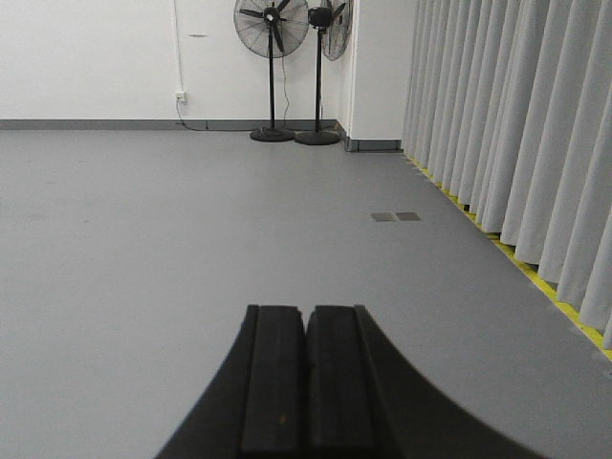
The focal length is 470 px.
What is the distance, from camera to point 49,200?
2687 millimetres

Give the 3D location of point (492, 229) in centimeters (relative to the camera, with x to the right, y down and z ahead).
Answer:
(87.8, 6.7, 227.1)

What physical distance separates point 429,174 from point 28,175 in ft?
8.48

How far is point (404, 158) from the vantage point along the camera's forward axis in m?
3.53

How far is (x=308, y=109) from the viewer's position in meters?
4.25

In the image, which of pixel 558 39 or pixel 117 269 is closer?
pixel 558 39

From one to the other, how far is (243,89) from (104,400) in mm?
3292

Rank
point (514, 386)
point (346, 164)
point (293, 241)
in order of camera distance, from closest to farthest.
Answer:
point (514, 386) → point (293, 241) → point (346, 164)

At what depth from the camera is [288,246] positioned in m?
2.21

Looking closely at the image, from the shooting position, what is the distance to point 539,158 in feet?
5.93

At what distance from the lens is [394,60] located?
3.44 metres

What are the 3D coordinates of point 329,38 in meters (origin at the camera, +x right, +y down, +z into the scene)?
(0.177, -1.427, 3.864)

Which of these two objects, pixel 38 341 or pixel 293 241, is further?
pixel 293 241

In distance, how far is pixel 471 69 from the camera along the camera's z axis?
7.953 ft

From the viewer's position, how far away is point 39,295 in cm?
179.6

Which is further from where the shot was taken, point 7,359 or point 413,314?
point 413,314

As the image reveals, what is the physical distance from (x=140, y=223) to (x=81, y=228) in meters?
0.27

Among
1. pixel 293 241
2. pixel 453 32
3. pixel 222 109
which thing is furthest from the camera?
pixel 222 109

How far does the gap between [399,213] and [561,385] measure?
1307 mm

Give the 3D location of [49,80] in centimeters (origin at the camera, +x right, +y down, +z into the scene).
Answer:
(-220.4, -114.7, 409.4)

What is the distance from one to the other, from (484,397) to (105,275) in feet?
4.79

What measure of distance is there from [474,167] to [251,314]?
98.89 inches

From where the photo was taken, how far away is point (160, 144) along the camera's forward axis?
382.8cm
